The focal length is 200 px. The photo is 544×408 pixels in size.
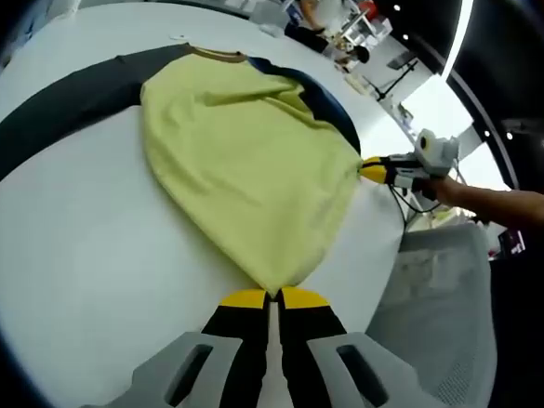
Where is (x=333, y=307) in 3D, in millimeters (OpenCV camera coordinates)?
(57, 98, 163)

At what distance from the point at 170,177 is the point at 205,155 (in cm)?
3.8

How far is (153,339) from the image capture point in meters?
0.081

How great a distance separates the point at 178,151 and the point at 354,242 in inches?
8.50

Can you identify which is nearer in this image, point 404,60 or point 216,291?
point 216,291

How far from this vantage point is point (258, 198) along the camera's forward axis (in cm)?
16.5

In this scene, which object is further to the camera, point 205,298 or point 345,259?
point 345,259

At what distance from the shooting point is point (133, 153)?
0.128m

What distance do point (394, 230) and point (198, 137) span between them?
347 mm

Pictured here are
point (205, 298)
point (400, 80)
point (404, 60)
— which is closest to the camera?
point (205, 298)

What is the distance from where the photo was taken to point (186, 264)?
0.117m

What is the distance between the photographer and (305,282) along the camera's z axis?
0.161 meters

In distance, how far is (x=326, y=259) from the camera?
0.615 ft

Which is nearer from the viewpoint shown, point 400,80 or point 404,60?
point 404,60

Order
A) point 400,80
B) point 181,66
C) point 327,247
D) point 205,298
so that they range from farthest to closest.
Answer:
point 400,80, point 181,66, point 327,247, point 205,298

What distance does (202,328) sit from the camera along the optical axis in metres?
0.102

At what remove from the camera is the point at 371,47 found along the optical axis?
3200mm

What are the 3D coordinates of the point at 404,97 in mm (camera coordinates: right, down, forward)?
(3388, -2734, 3684)

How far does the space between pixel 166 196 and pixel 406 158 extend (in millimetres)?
378

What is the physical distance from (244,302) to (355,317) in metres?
0.148

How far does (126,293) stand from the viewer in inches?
3.38

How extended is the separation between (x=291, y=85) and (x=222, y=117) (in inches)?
6.71

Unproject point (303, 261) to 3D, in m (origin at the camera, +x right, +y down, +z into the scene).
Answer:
(0.023, 0.043, 0.143)
